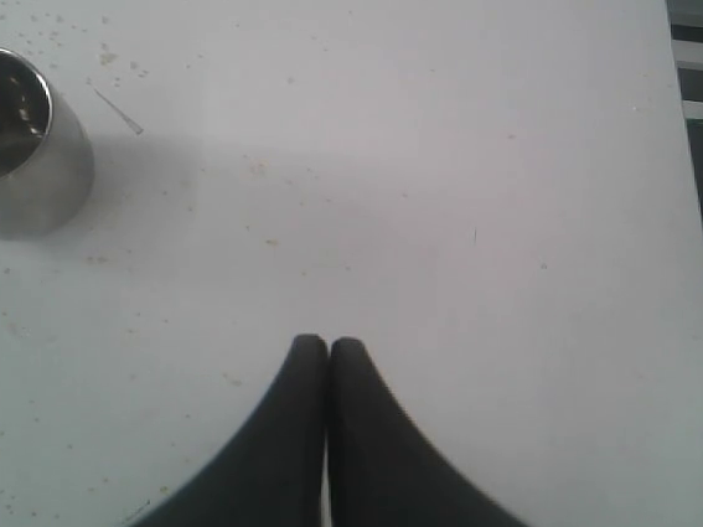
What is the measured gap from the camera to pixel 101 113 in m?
0.358

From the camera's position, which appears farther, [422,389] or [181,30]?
[181,30]

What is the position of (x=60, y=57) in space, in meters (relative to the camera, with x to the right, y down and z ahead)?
(-0.177, -0.125, 0.366)

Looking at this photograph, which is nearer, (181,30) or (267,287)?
(267,287)

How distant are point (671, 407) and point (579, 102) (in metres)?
0.198

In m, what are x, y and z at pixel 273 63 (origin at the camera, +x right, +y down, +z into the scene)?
(-0.050, -0.128, 0.387)

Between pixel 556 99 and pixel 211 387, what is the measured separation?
0.937ft

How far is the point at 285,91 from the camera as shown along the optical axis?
38.1cm

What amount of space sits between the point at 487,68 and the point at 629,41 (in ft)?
0.359

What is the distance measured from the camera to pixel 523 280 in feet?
1.193

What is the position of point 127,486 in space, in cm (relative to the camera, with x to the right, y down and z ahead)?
(-10.8, 10.8, 29.9)

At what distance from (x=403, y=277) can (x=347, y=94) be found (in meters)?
0.125

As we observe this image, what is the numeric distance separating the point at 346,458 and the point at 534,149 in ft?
1.138

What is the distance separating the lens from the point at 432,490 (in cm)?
7.2

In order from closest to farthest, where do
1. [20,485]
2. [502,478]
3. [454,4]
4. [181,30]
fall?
[20,485] → [502,478] → [181,30] → [454,4]

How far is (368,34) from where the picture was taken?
1.327ft

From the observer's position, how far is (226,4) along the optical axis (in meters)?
0.395

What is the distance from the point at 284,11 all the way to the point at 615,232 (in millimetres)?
255

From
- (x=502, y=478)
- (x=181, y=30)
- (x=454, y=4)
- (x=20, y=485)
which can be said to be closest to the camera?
(x=20, y=485)

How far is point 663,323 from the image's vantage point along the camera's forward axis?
367 millimetres

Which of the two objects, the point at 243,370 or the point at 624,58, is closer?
the point at 243,370

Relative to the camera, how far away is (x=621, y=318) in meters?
0.365

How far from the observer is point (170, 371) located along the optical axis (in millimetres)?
319
